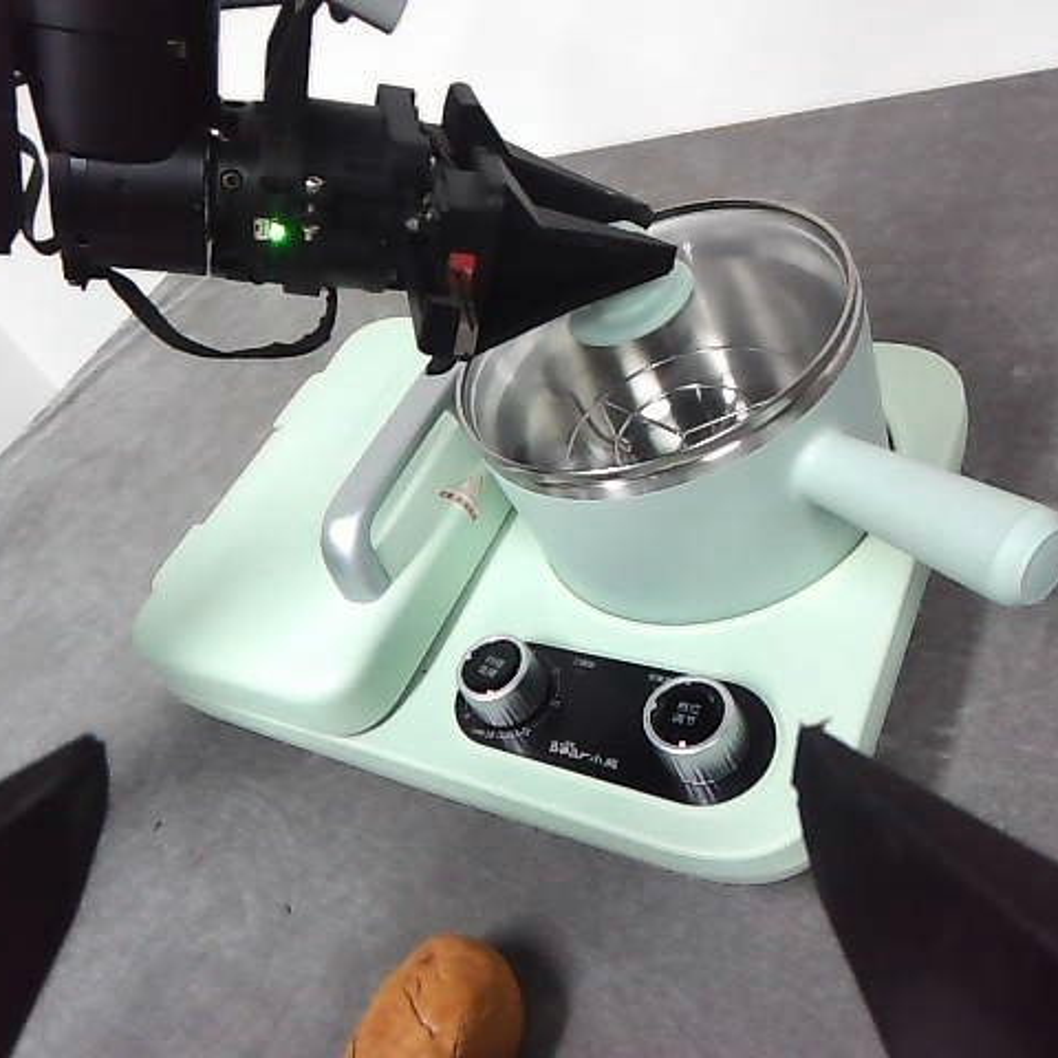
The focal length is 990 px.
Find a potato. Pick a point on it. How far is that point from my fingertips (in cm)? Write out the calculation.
Where the fingertips would meet: pixel (457, 764), depth ≈ 12.3 cm
Potato: pixel (437, 1003), depth ≈ 34.6 cm
Forward = object depth - fingertip depth = 34.6 - 12.3 = 22.3 cm
Right of the fingertips ≈ -0.5 cm
Down from the fingertips ≈ 13.7 cm
Total distance = √(forward² + right² + down²) = √(22.3² + (-0.5)² + 13.7²) = 26.2 cm
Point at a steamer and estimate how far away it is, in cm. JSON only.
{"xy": [721, 532], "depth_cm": 35.6}
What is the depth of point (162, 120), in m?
0.292
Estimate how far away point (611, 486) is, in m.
0.347
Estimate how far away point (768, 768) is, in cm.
34.1
